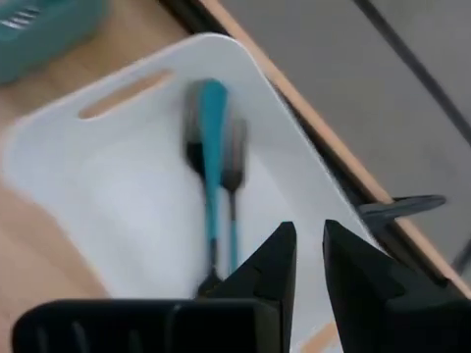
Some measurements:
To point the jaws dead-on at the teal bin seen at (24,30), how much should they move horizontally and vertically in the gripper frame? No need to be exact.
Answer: left 16 centimeters, then up 7 centimeters
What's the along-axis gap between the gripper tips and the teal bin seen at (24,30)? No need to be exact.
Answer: about 10 centimeters
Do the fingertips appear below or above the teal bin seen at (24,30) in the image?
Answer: below
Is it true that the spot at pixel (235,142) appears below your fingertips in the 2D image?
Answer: no
